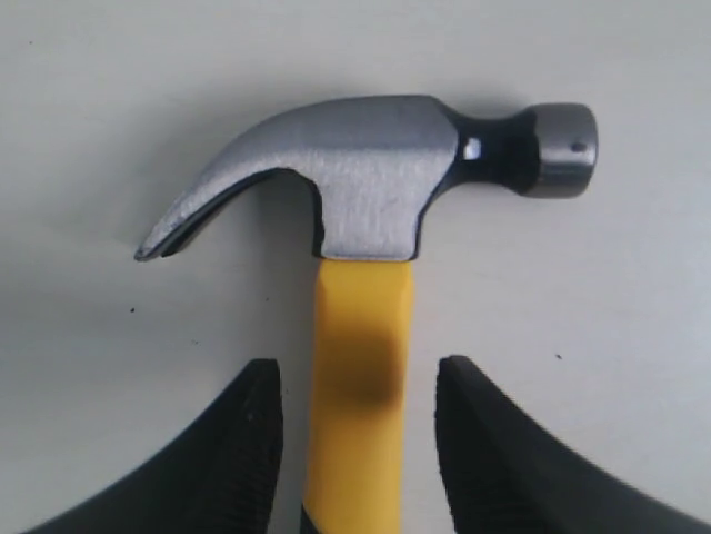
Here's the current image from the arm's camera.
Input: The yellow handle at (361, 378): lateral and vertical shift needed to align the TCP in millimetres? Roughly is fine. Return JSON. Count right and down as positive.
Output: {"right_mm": 0, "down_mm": -1}
